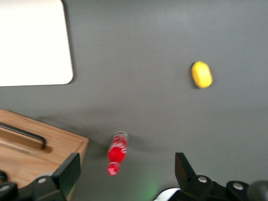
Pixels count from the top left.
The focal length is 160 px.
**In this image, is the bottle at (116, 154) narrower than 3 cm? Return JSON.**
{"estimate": false}

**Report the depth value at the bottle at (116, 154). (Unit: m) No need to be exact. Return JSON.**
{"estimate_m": 0.47}

